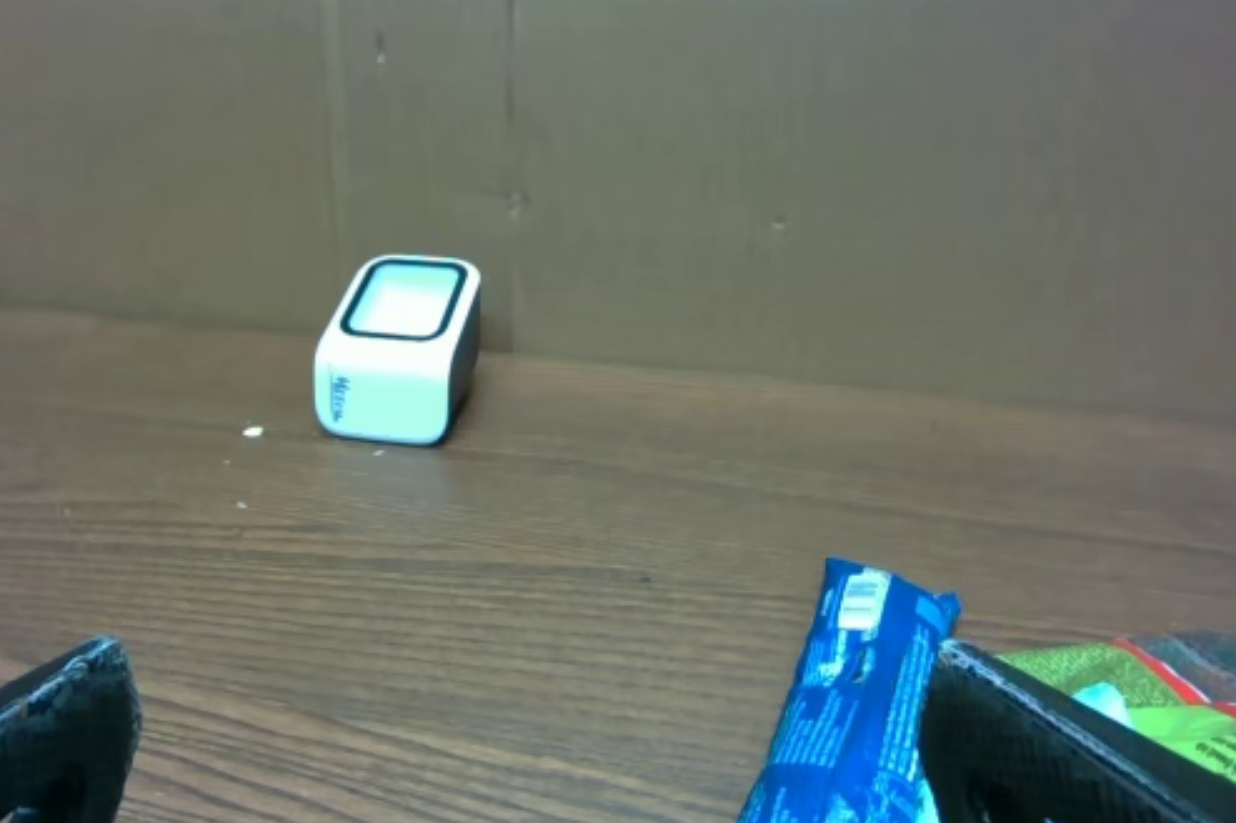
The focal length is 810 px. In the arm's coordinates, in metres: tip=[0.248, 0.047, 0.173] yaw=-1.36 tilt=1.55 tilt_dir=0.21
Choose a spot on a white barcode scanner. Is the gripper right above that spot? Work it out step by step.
White barcode scanner: pixel (399, 343)
Going straight down, the gripper lands: below the picture
Offset right in the picture ≈ -0.080 m
Offset up in the picture ≈ 0.395 m
Picture right, in the arm's axes = (cos(yaw), sin(yaw)) = (cos(-1.36), sin(-1.36)) = (0.209, -0.978)
Picture up, in the arm's axes = (-sin(yaw), cos(yaw)) = (0.978, 0.209)
Move = offset right * picture right + offset up * picture up = -0.080 * (0.209, -0.978) + 0.395 * (0.978, 0.209) = (0.370, 0.161) m
New position = tip + move = (0.248, 0.047) + (0.370, 0.161) = (0.618, 0.208) m
Distance to move = sqrt(0.370^2 + 0.161^2) = 0.404 m
Lined up (within 0.02 m)? 0.404 >= 0.02, so no
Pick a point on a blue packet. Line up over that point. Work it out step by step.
Blue packet: pixel (839, 779)
Going straight down, the gripper lands: below the picture
Offset right in the picture ≈ 0.101 m
Offset up in the picture ≈ 0.107 m
Picture right, in the arm's axes = (cos(yaw), sin(yaw)) = (cos(-1.36), sin(-1.36)) = (0.209, -0.978)
Picture up, in the arm's axes = (-sin(yaw), cos(yaw)) = (0.978, 0.209)
Move = offset right * picture right + offset up * picture up = 0.101 * (0.209, -0.978) + 0.107 * (0.978, 0.209) = (0.126, -0.076) m
New position = tip + move = (0.248, 0.047) + (0.126, -0.076) = (0.374, -0.029) m
Distance to move = sqrt(0.126^2 + (-0.076)^2) = 0.147 m
Already lined up (within 0.02 m)? 0.147 >= 0.02, so no
